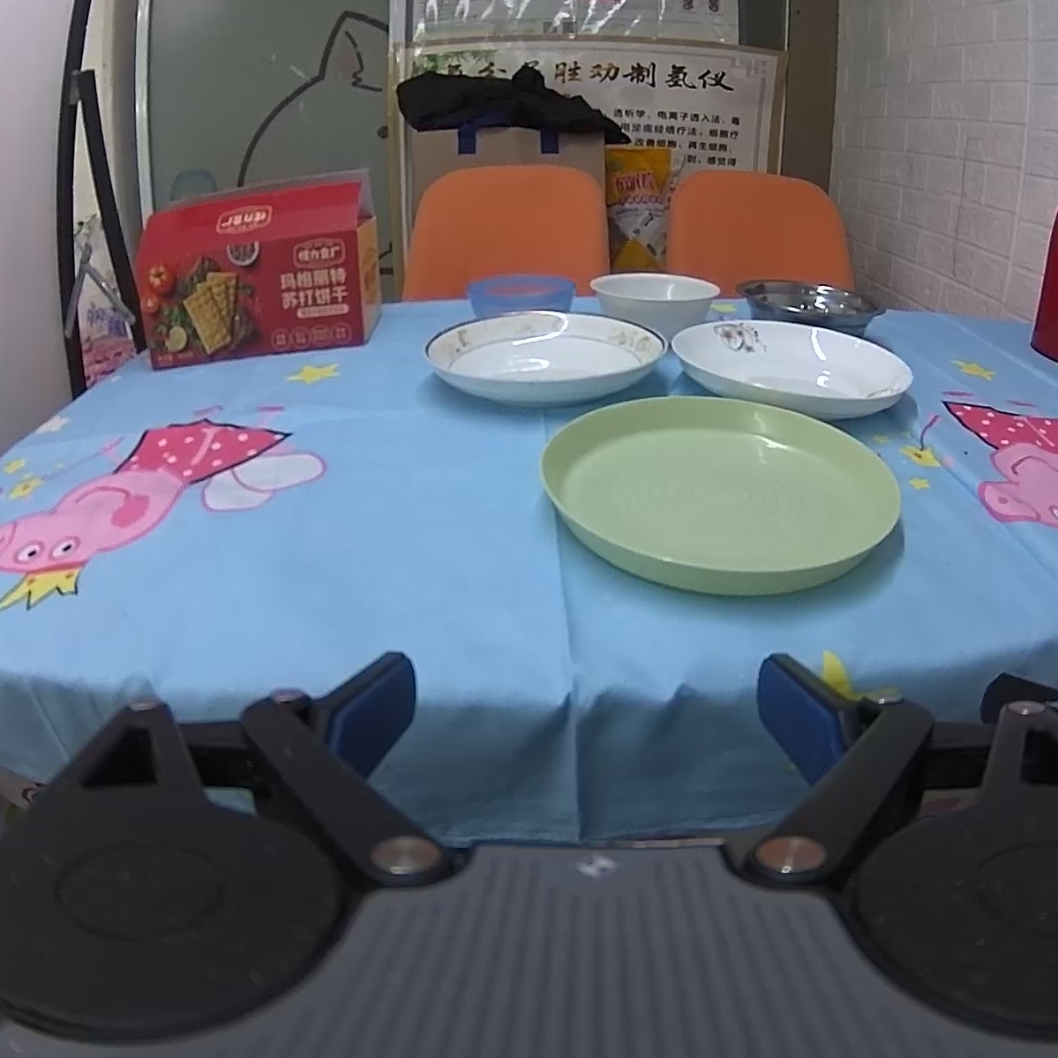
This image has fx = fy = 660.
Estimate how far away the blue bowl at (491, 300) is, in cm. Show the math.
True size ≈ 9.3 cm
Edges: (469, 298), (574, 291)
Size in the image = √((574 − 469)² + (298 − 291)²) = 105 px
Depth = focal length × true size ÷ size in the image = 660 × 9.3 ÷ 105 = 58.5 cm
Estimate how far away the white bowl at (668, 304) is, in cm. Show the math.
True size ≈ 9.5 cm
Edges: (597, 297), (708, 312)
Size in the image = √((708 − 597)² + (312 − 297)²) = 112 px
Depth = focal length × true size ÷ size in the image = 660 × 9.5 ÷ 112 = 56.0 cm
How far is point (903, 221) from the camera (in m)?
1.146
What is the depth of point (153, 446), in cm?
37.6
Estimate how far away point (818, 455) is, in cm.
36.3
